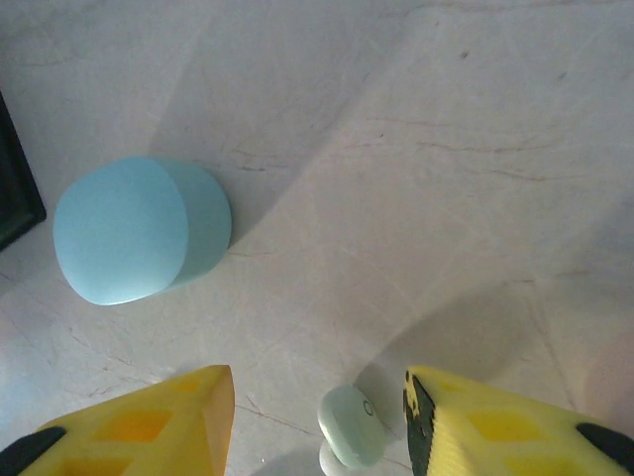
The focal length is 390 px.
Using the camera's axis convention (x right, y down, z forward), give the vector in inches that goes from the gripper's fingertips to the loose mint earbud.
0.4, 0.6, 0.4
